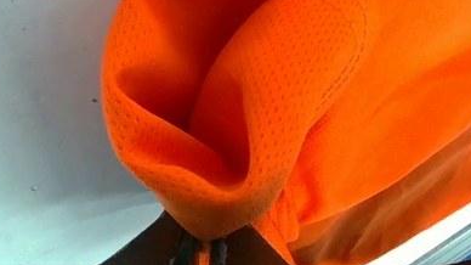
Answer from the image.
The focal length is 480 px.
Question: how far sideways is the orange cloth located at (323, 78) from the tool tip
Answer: 25 millimeters right

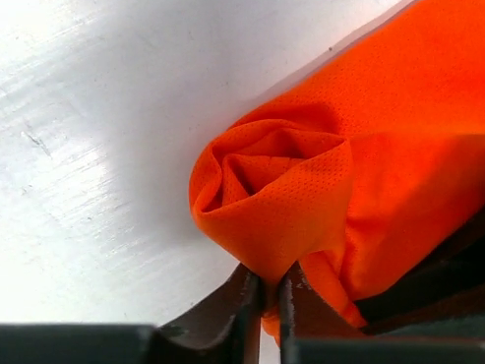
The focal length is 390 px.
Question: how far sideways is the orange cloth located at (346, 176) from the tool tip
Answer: 25 millimeters right

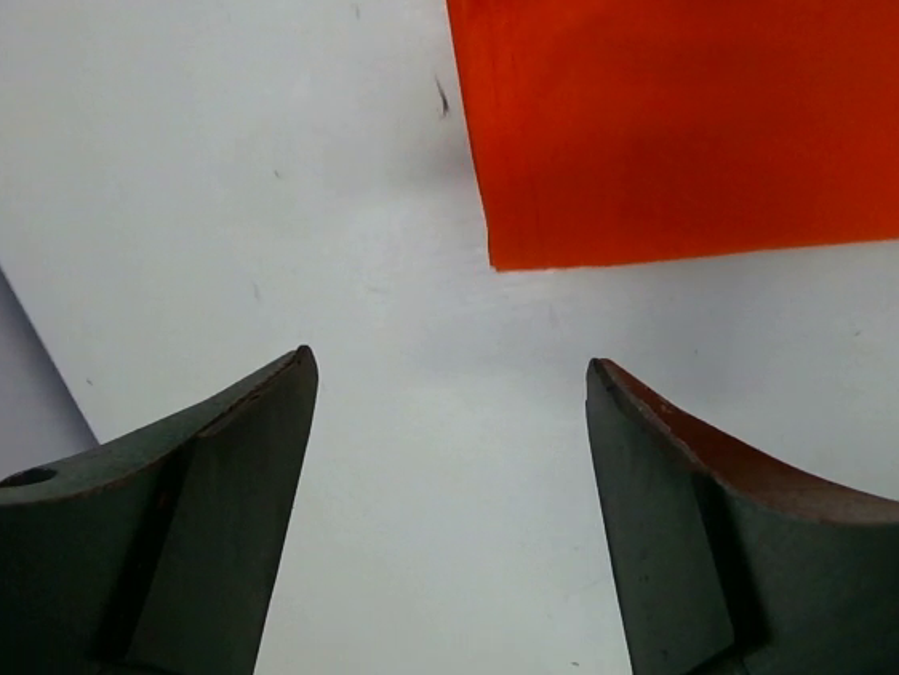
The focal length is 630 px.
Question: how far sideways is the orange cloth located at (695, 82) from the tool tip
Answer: 71 millimeters right

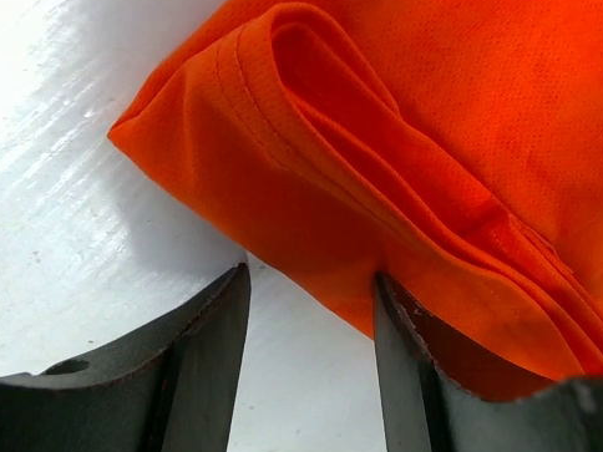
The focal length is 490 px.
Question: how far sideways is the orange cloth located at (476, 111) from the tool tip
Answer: 45 millimeters right

